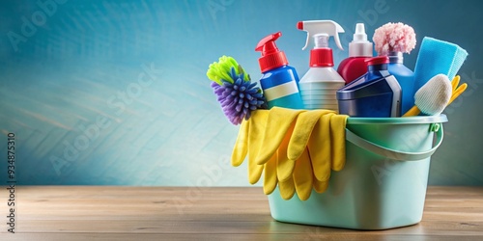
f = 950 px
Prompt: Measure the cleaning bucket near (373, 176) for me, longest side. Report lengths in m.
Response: approximately 0.31 m

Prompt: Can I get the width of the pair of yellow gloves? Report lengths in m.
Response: approximately 0.18 m

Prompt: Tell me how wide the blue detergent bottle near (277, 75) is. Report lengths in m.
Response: approximately 0.06 m

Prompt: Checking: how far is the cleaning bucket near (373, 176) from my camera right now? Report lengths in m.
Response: approximately 1.49 m

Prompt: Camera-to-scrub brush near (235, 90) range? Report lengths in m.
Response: approximately 1.56 m

